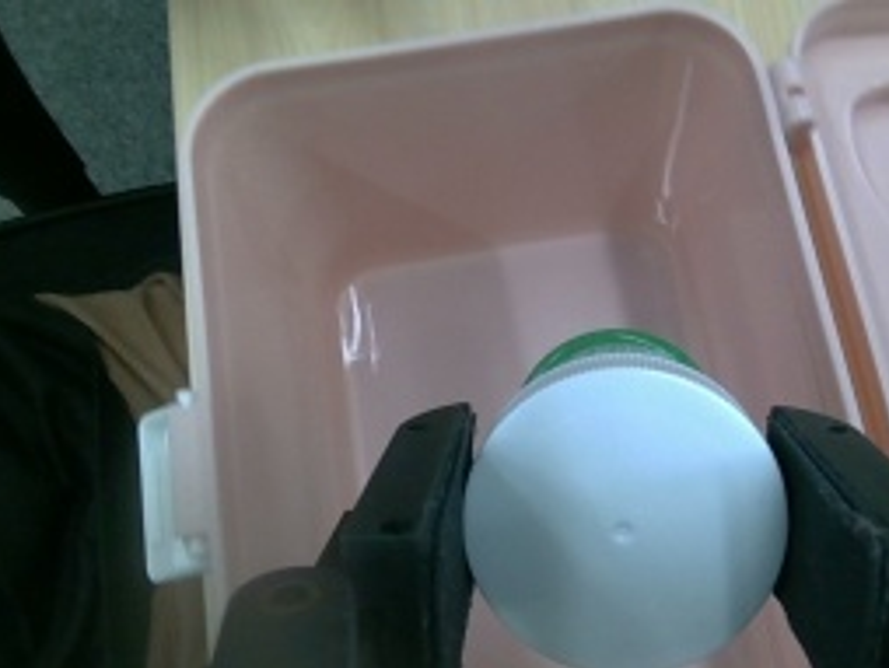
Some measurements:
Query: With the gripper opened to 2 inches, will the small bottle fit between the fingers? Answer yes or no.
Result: yes
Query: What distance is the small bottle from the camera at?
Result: 3.5 inches
